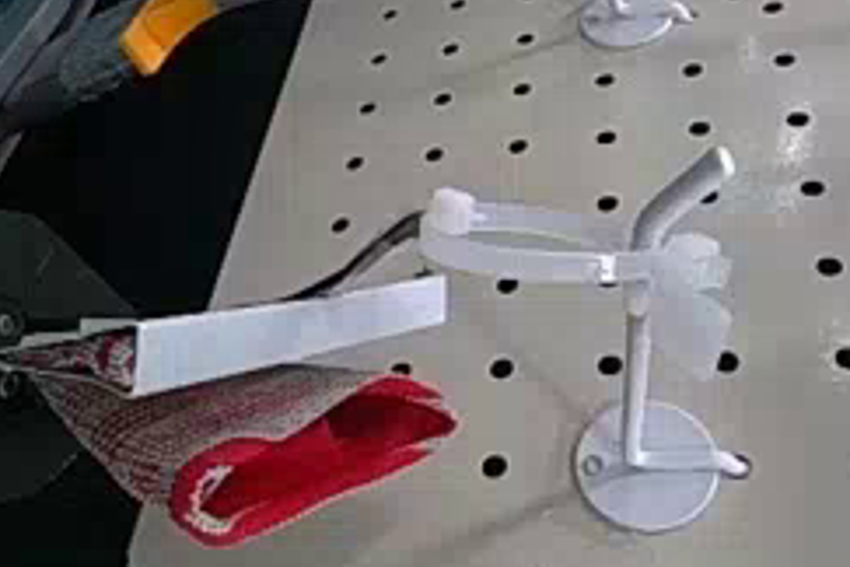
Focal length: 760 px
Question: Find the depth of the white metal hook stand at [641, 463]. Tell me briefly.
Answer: It's 18 cm away.

